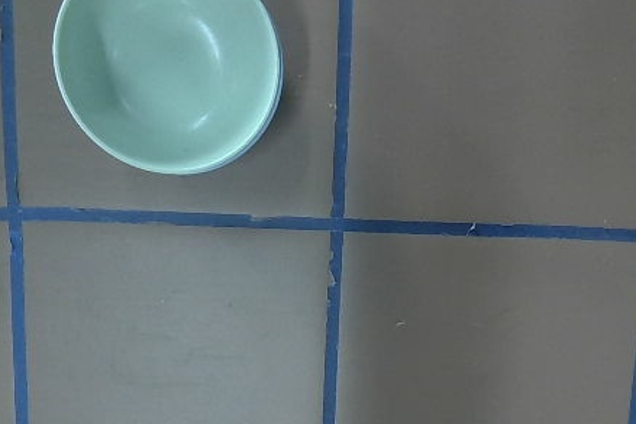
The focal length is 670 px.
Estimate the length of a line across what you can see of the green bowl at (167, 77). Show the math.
Physical size ≈ 14.1 cm
Edges: (52, 61), (281, 61)
Size in the image = 281 - 52 = 229 px
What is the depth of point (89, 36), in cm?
43.3
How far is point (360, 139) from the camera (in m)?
0.492
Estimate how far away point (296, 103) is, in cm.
48.7
